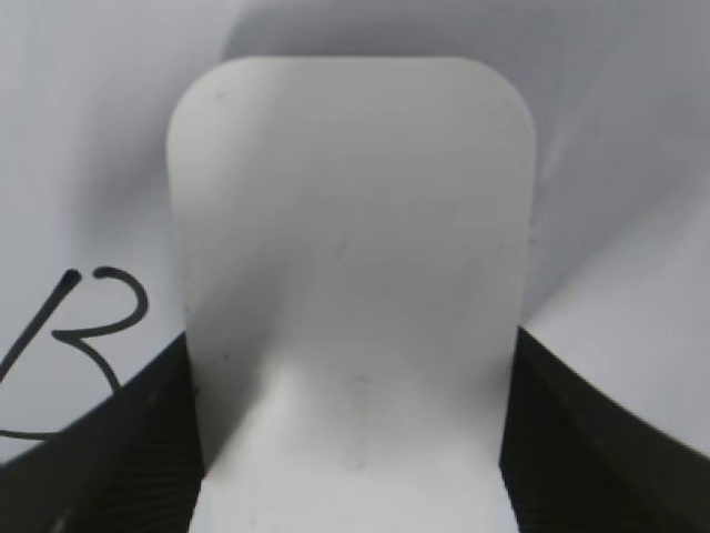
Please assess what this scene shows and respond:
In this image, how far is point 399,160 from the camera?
0.305 ft

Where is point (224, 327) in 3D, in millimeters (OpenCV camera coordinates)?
(-25, 15, 101)

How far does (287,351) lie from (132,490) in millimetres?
37

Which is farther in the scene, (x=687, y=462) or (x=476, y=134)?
(x=476, y=134)

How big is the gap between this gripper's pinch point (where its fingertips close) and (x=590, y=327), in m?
0.071

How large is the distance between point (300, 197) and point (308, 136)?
11 millimetres

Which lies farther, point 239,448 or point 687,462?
point 239,448

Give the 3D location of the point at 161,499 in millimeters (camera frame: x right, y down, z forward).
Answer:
(-31, 39, 86)

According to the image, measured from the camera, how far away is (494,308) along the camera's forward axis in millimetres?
102

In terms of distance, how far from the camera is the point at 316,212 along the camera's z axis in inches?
3.78

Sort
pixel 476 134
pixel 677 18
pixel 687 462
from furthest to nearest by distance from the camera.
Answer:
1. pixel 677 18
2. pixel 476 134
3. pixel 687 462

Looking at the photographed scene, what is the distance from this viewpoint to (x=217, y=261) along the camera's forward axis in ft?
0.323

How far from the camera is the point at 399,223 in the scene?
9.7 cm

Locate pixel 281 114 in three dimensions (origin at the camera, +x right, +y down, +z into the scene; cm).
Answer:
(-1.3, -2.2, 9.0)

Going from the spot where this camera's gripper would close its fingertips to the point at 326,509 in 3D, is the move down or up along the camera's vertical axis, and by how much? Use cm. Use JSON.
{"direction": "down", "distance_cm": 3.1}

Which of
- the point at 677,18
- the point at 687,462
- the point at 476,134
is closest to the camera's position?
the point at 687,462

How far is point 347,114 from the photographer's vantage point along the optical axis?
90 mm

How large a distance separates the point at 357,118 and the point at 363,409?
0.186 feet

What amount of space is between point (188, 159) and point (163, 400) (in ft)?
0.130

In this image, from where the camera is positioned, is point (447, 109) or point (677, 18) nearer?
point (447, 109)

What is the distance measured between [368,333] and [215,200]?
0.037 meters

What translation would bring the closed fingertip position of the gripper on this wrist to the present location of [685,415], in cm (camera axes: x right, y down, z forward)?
(9.9, 2.5, 4.3)

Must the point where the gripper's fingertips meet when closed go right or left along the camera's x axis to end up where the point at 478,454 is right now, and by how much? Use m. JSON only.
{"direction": "right", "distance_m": 0.026}

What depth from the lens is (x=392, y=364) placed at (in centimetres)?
10.5

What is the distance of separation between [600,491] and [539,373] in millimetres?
25

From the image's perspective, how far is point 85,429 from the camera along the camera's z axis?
7.9 centimetres

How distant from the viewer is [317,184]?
9.4 cm
